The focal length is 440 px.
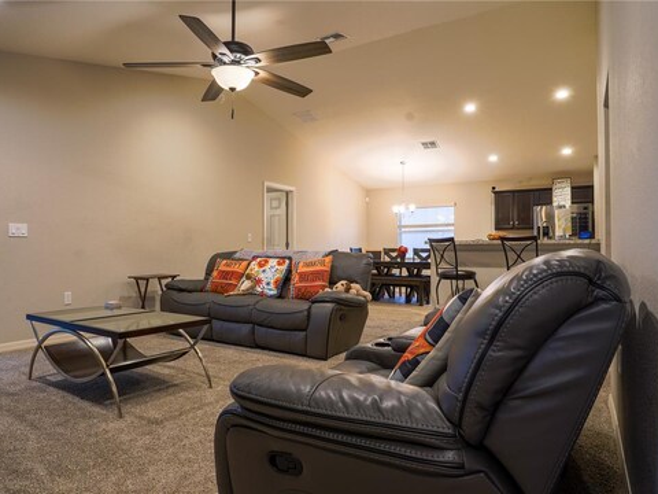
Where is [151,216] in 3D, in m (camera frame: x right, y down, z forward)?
(-2.18, -0.38, 5.24)

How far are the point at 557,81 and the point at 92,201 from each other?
577 centimetres

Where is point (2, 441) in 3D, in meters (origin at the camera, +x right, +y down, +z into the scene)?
(-1.60, 0.95, 2.04)

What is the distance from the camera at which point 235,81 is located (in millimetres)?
3221

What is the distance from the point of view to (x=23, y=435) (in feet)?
6.90

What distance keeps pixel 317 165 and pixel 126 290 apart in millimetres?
4575

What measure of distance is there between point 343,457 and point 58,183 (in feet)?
14.8

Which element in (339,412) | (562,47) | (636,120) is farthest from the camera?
(562,47)

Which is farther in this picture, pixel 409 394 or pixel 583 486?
pixel 583 486

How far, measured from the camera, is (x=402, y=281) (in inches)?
281

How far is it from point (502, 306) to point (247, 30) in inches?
166

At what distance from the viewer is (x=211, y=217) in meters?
6.02

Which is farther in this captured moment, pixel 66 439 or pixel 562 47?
pixel 562 47

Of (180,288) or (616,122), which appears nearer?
(616,122)

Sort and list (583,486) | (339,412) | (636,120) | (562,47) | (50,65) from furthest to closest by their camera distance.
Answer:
(562,47) > (50,65) > (583,486) > (636,120) > (339,412)

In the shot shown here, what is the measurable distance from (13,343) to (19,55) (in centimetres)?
276

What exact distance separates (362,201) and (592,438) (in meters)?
8.74

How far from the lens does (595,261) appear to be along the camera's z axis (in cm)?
90

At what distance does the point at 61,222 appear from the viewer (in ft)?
14.3

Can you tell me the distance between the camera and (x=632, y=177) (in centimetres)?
147

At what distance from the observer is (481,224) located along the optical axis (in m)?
9.79

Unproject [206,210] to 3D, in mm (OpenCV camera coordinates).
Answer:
(-1698, -500, 5934)

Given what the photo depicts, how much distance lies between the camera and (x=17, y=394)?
269 cm
